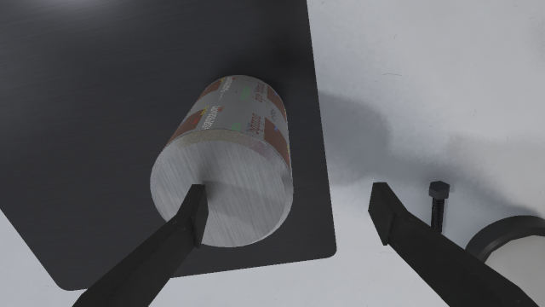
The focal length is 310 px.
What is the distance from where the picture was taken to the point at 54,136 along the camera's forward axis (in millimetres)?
264

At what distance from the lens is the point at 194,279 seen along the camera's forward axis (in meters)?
0.345

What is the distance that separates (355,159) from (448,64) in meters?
0.101

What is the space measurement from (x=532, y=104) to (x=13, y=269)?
52.7cm

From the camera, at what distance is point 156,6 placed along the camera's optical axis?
0.709 feet

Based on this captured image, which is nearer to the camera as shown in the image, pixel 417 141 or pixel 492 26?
pixel 492 26

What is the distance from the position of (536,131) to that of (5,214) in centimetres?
49.0

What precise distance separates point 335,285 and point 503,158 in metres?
0.209

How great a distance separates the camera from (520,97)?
9.65 inches

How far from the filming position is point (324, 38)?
226 mm

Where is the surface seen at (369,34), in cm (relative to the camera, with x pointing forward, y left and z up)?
(22.4, -7.0, 8.6)

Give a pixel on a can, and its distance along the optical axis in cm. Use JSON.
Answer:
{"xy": [230, 162], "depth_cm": 14.8}

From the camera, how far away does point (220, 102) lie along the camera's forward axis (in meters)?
0.178

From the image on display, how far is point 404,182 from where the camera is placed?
28.3 centimetres

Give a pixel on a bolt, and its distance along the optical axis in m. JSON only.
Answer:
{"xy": [438, 203], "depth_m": 0.280}

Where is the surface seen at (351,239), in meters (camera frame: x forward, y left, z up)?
(0.316, -0.080, -0.087)

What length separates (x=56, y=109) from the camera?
252mm

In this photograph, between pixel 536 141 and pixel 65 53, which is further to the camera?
pixel 536 141

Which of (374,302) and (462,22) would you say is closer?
(462,22)
